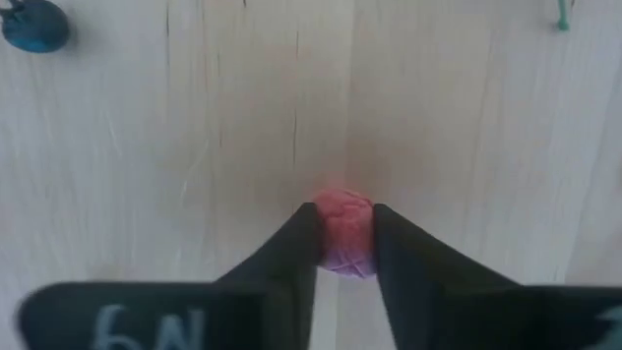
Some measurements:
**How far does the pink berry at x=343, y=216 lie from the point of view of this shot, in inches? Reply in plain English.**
The picture puts the pink berry at x=343, y=216 at a depth of 3.9 in.

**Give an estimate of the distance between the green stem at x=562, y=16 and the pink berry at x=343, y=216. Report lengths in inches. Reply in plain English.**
The actual distance between the green stem at x=562, y=16 and the pink berry at x=343, y=216 is close to 3.9 in.

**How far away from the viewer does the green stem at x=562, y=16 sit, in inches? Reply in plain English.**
The green stem at x=562, y=16 appears at a camera distance of 4.1 in.

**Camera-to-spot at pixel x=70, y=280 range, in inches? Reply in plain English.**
The camera's distance to the spot at pixel x=70, y=280 comes out to 4.6 in.

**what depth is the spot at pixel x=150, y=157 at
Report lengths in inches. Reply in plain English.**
Looking through the camera, the spot at pixel x=150, y=157 is about 4.3 in away.

